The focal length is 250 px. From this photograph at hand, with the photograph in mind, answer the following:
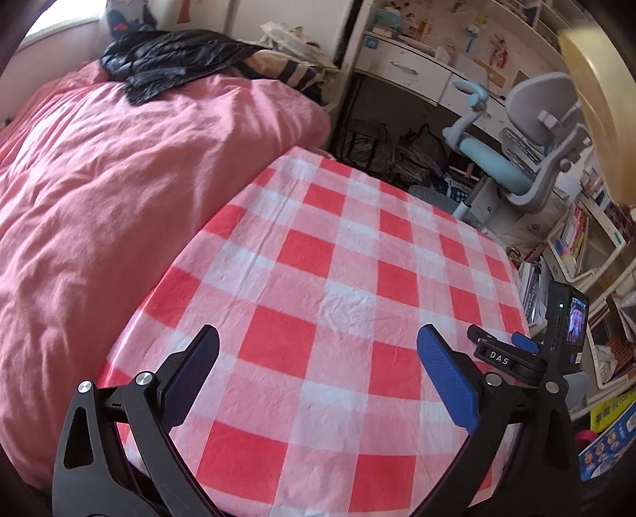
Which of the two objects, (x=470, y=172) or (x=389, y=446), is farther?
(x=470, y=172)

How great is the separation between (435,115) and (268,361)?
168.9 cm

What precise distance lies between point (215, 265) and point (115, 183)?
150 mm

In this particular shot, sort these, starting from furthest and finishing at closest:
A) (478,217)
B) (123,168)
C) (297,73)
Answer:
(478,217) → (297,73) → (123,168)

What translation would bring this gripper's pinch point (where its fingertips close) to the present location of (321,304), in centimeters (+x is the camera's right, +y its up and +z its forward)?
(0.5, -0.9, 10.1)

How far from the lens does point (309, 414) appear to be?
16.1cm

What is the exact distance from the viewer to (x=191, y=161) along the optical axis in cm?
26.5

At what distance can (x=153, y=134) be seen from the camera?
0.857 feet

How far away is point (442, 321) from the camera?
257mm

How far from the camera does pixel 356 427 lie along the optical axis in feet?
0.528

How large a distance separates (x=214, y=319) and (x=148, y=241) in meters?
0.103

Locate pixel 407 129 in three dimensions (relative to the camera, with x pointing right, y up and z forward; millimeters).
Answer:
(602, 850, 1373)

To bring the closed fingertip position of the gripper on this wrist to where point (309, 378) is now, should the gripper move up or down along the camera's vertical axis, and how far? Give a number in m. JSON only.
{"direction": "down", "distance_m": 0.062}

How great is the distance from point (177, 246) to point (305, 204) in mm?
174

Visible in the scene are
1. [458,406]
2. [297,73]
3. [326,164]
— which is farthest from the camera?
[297,73]

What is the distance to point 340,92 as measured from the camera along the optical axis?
2.863 ft

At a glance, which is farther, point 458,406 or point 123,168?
point 123,168

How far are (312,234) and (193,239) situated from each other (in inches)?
5.35

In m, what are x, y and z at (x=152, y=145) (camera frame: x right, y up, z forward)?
(-0.220, 0.152, 0.250)

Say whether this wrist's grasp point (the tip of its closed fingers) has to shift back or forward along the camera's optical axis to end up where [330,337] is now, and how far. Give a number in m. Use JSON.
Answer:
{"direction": "forward", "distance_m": 0.080}

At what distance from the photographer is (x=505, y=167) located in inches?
21.53

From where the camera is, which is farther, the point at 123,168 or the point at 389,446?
the point at 123,168

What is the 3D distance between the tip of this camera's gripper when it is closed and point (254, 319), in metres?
0.090

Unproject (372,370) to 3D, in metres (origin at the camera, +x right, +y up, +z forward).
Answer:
(0.050, -0.100, 0.198)

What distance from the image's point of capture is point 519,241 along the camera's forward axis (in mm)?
767

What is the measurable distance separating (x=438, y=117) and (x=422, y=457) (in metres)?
1.715

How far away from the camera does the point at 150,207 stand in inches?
8.12
